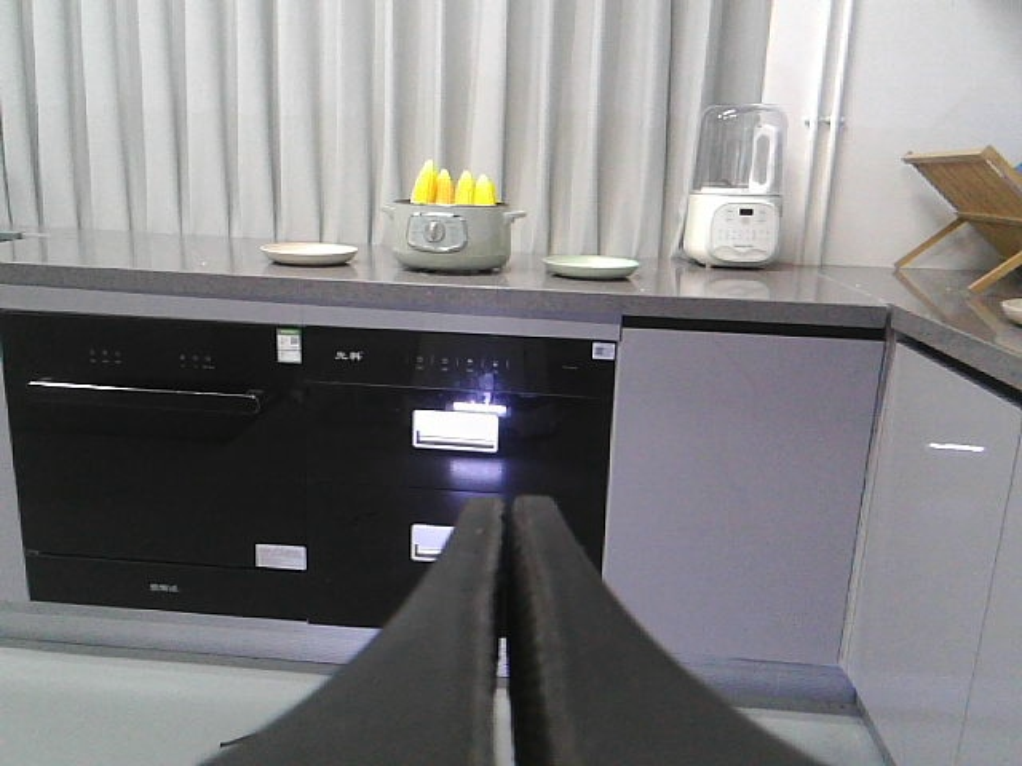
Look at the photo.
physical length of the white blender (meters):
0.36
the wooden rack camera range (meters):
1.65
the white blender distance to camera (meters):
1.78
